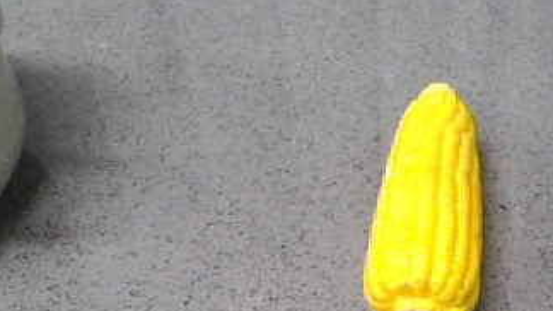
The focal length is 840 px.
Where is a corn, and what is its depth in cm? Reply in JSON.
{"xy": [424, 260], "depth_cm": 35.2}
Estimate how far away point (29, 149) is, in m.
0.505
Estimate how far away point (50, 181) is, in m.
0.480
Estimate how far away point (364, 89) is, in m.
0.535
